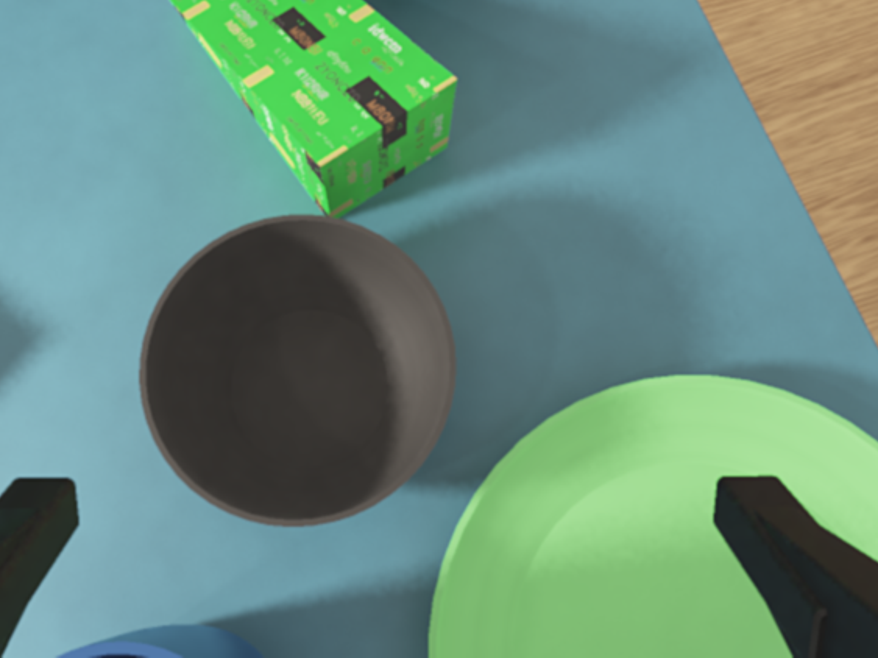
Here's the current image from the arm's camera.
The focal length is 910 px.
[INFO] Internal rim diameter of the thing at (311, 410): 11.8 centimeters
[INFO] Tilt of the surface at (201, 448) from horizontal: 62 degrees
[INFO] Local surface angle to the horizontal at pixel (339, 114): 25 degrees
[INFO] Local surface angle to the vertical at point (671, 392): 54 degrees
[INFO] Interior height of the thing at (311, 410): 5.4 centimeters
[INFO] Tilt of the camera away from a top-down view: 13 degrees
